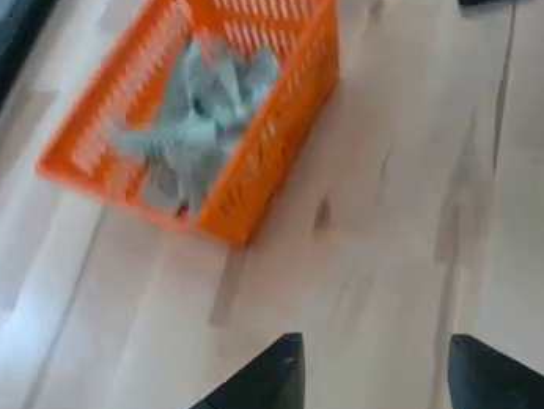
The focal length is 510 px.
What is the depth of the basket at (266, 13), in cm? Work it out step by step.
True span: about 11.5 cm
Opposite edges: (120, 39), (302, 140)
Span in the image = sqrt((302 - 120)^2 + (140 - 39)^2) = 208 px
Depth = focal length * true span / span in the image = 510 * 11.5 / 208 = 28.2 cm
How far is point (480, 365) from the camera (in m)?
0.089
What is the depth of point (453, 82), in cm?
27.7
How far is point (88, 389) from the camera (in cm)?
26.6
